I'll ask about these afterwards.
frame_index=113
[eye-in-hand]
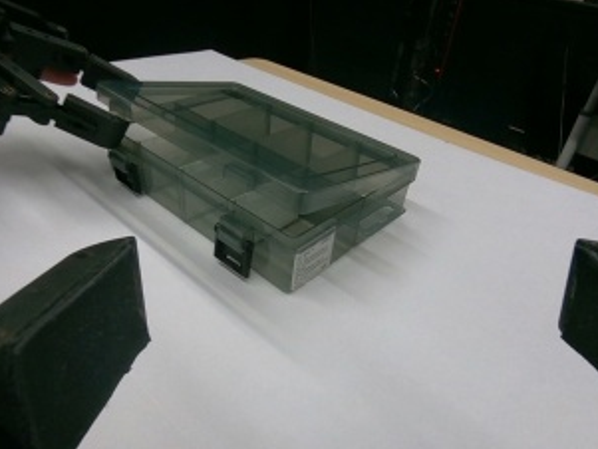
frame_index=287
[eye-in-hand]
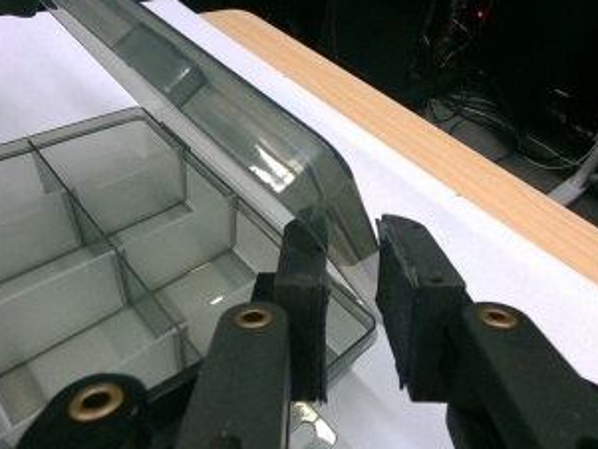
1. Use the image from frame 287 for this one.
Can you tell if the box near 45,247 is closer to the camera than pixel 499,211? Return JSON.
{"estimate": true}
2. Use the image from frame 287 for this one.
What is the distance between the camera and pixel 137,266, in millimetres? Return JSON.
{"estimate_mm": 203}
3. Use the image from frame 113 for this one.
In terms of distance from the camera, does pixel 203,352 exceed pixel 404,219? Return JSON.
{"estimate": false}
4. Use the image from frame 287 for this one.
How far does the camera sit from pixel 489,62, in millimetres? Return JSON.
{"estimate_mm": 1770}
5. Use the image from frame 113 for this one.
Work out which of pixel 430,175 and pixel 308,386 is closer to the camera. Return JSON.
{"estimate": "pixel 308,386"}
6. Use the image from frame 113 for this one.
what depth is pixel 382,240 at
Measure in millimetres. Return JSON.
{"estimate_mm": 296}
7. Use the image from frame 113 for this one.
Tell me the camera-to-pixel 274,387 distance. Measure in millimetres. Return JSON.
{"estimate_mm": 197}
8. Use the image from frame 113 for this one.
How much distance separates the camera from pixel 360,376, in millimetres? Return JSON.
{"estimate_mm": 206}
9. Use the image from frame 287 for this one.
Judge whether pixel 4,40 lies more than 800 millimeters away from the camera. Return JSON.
{"estimate": false}
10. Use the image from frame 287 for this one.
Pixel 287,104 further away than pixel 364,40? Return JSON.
{"estimate": false}
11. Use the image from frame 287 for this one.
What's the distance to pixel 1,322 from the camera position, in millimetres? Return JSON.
{"estimate_mm": 168}
